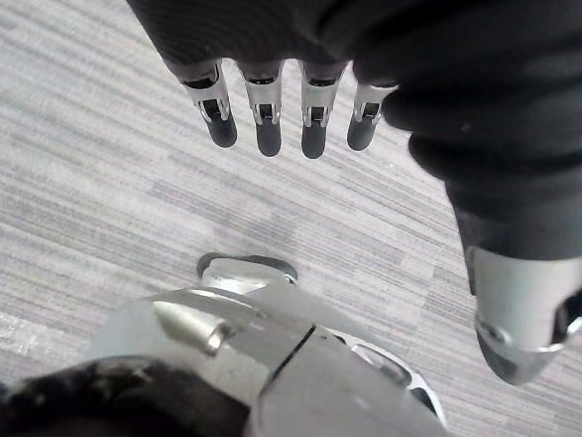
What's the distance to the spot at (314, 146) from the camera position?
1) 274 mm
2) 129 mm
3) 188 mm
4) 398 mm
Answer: 3)
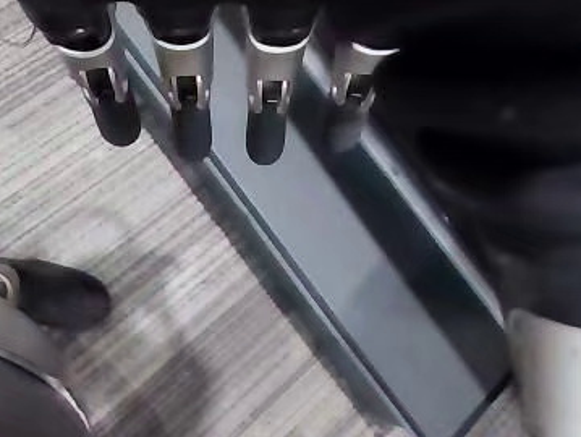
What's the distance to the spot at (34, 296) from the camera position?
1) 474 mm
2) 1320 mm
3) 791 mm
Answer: 1)
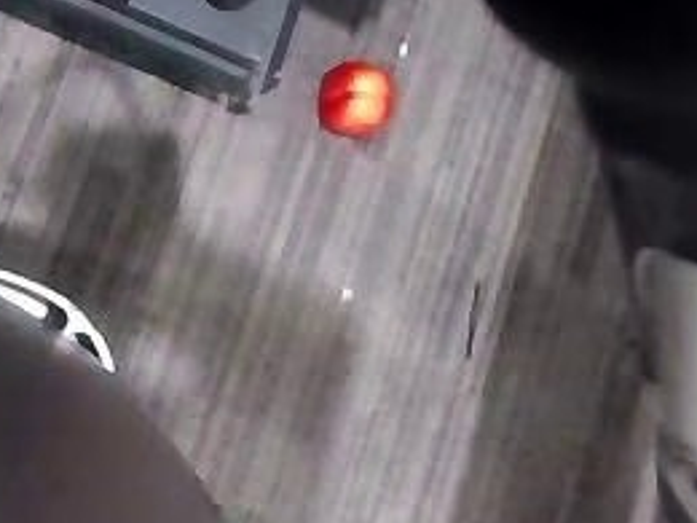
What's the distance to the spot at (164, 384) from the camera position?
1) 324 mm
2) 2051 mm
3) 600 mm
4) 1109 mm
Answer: 3)
